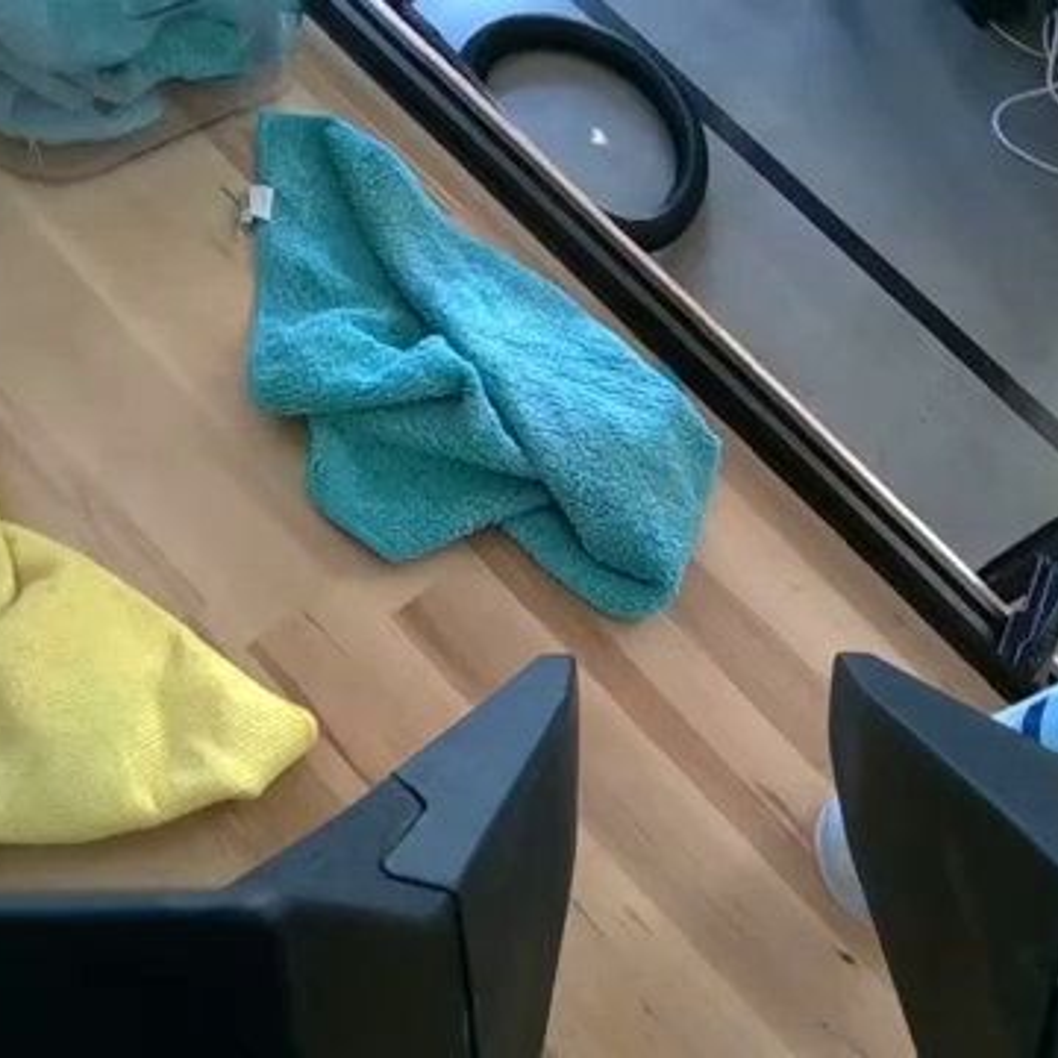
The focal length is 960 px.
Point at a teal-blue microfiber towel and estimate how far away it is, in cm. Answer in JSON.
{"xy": [498, 421], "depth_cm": 37.3}
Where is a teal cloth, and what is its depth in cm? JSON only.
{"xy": [54, 69], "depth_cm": 36.2}
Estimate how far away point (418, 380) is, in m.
0.37
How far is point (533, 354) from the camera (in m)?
0.41
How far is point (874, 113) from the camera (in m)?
2.19
